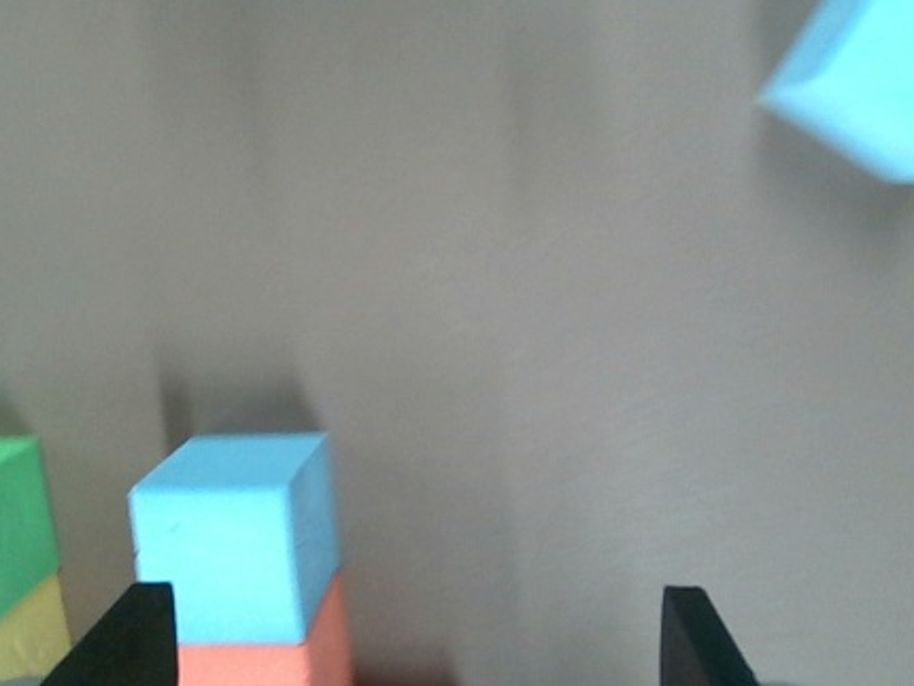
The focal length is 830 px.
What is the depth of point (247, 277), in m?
0.333
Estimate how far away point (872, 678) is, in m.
0.344
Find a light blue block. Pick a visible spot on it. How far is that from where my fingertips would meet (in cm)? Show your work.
Where the fingertips would meet: at (418, 632), depth ~ 16.4 cm
Light blue block: at (234, 515), depth ~ 28.6 cm
Ahead = object depth - fingertip depth = 28.6 - 16.4 = 12.2 cm
Right of the fingertips ~ -7.2 cm
Down from the fingertips ~ 0.5 cm
Total distance = sqrt(ahead**2 + right**2 + down**2) = sqrt(12.2**2 + (-7.2)**2 + 0.5**2) = 14.2 cm
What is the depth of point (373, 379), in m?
0.337
